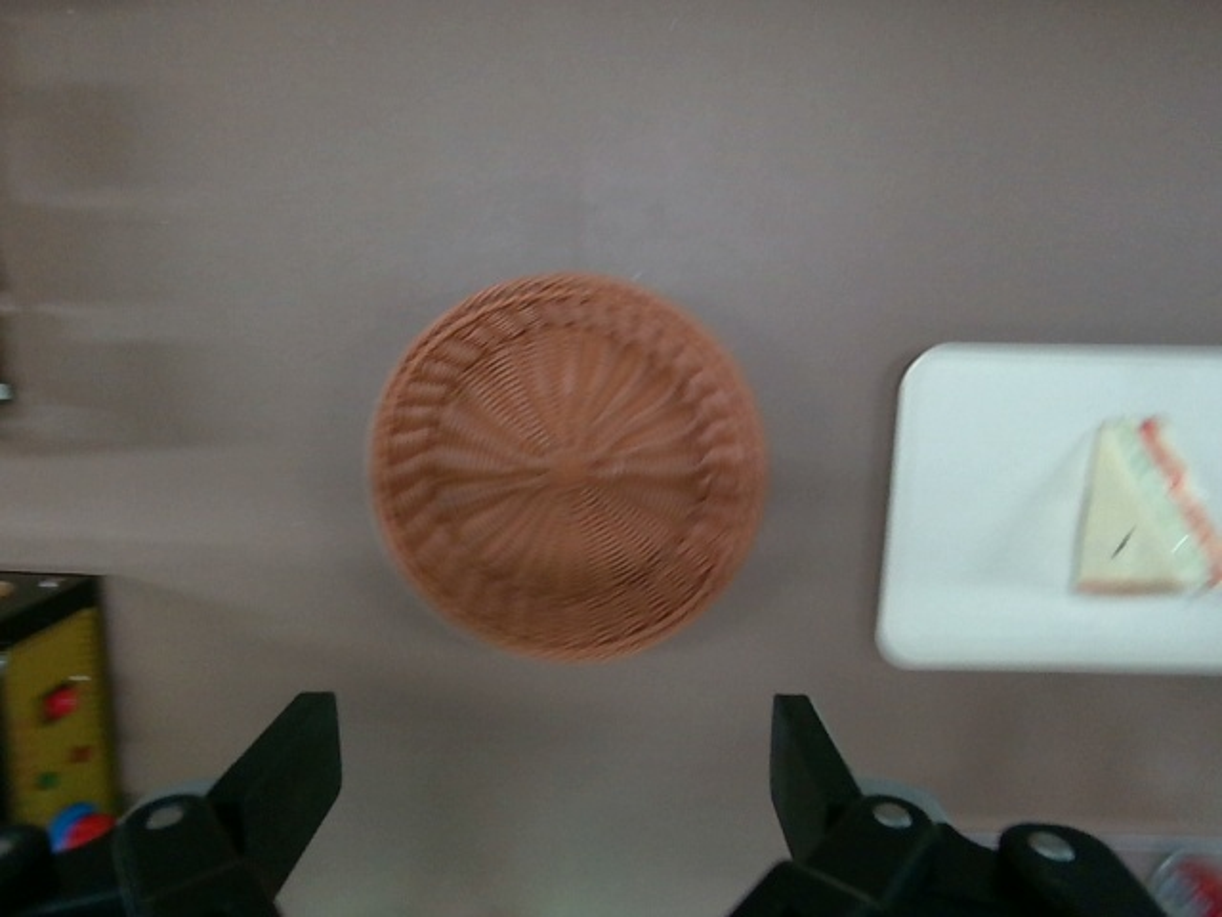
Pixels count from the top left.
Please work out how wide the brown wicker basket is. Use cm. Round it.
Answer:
29cm
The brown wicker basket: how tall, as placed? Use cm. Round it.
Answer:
6cm
